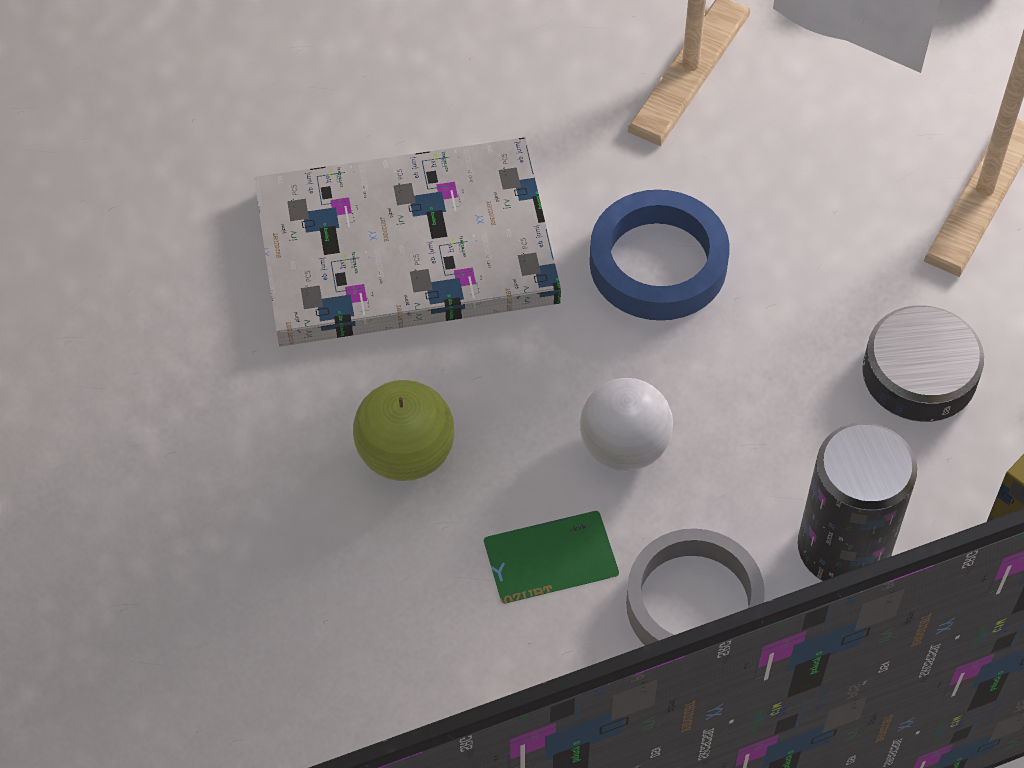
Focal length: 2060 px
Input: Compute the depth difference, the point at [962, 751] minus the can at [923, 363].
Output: -0.3 m
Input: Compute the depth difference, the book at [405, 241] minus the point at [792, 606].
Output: 0.6 m
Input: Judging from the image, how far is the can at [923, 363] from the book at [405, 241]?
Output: 0.4 m
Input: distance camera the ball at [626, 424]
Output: 1.4 m
